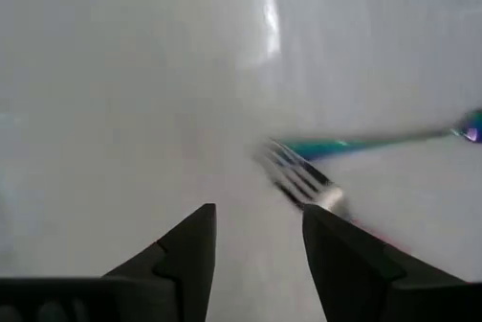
### how far in front of the tool tip is the blue-green handle located at [371, 142], along the approach
Looks like 3.9 in.

### Gripper pointing at the blue-green handle located at [371, 142] with under 2 in of offset from its axis? (yes/no)
no

